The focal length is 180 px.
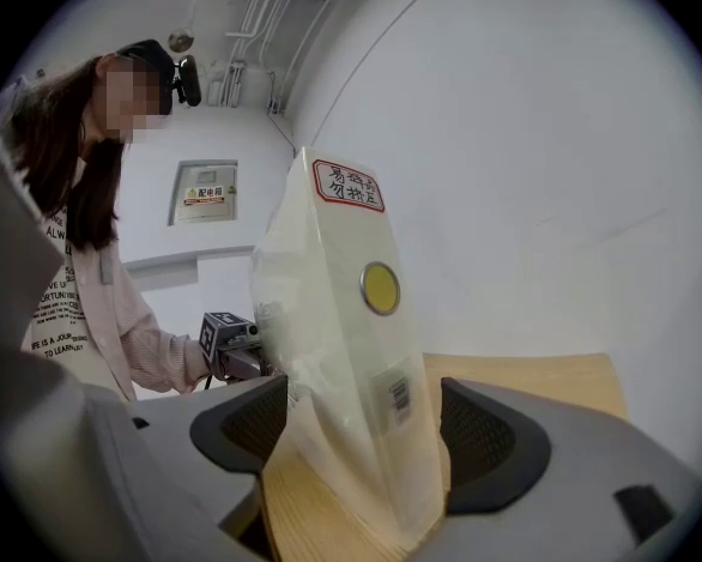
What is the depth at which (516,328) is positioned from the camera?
326 mm

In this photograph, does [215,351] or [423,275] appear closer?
[215,351]

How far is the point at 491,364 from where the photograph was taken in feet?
1.199

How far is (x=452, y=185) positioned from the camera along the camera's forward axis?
0.410 meters

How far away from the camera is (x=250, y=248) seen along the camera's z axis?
1010 millimetres

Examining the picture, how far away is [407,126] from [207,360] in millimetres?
812

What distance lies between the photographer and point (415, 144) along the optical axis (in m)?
0.469

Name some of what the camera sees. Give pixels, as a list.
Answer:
- round yellow sticker [381, 288]
- red-bordered label [350, 185]

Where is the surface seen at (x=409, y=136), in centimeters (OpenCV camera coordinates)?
(18.2, -47.2, 47.7)

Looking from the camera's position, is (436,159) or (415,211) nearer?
(436,159)

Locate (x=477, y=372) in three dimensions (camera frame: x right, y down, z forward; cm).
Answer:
(32.9, 24.0, 37.9)

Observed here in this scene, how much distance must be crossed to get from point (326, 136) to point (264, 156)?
1.944ft

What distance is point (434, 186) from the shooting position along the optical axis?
0.454 meters

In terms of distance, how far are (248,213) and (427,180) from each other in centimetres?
103.6

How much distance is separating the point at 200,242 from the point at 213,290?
0.934 feet

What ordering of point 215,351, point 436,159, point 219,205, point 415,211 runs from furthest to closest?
point 219,205
point 415,211
point 436,159
point 215,351

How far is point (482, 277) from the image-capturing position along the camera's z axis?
15.34 inches

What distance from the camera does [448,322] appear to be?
48.8 centimetres
